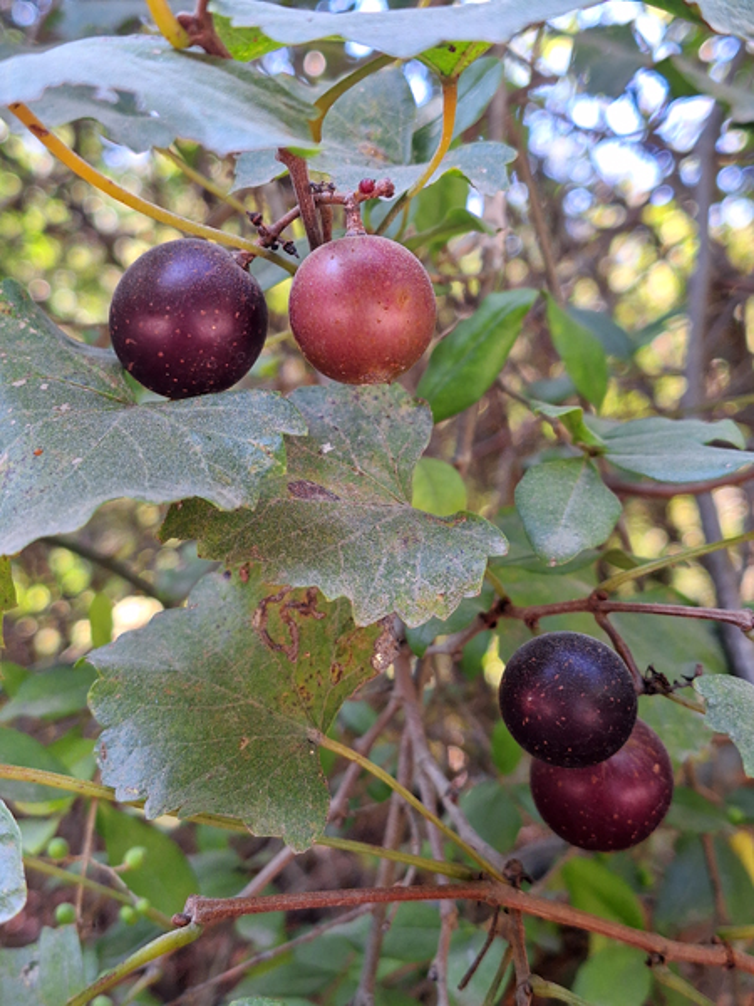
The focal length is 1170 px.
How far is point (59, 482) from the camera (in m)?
0.128
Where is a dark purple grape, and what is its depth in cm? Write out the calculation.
Pixel: (188, 319)
Endpoints: (168, 242), (206, 393)
Size in the image = sqrt((206 - 168)**2 + (393 - 242)**2) = 156 px
True size ~ 1.9 cm
Distance from the camera = focal length * true size / size in the image = 1170 * 1.9 / 156 = 14.2 cm
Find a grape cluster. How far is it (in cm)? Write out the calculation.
Pixel: (228, 316)
Endpoints: (111, 322), (433, 305)
Size in the image = sqrt((433 - 111)**2 + (322 - 305)**2) = 322 px
True size ~ 3.9 cm
Distance from the camera = focal length * true size / size in the image = 1170 * 3.9 / 322 = 14.2 cm
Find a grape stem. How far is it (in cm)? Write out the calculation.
Pixel: (136, 200)
Endpoints: (9, 106), (290, 274)
Size in the image = sqrt((290 - 9)**2 + (274 - 106)**2) = 327 px
True size ~ 3.8 cm
Distance from the camera = focal length * true size / size in the image = 1170 * 3.8 / 327 = 13.6 cm
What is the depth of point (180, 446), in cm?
13.4
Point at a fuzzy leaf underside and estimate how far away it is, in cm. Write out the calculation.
Pixel: (352, 513)
Endpoints: (175, 507), (503, 550)
Size in the image = sqrt((503 - 175)**2 + (550 - 507)**2) = 331 px
True size ~ 4.2 cm
Distance from the camera = focal length * true size / size in the image = 1170 * 4.2 / 331 = 14.8 cm
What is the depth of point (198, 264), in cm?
14.4
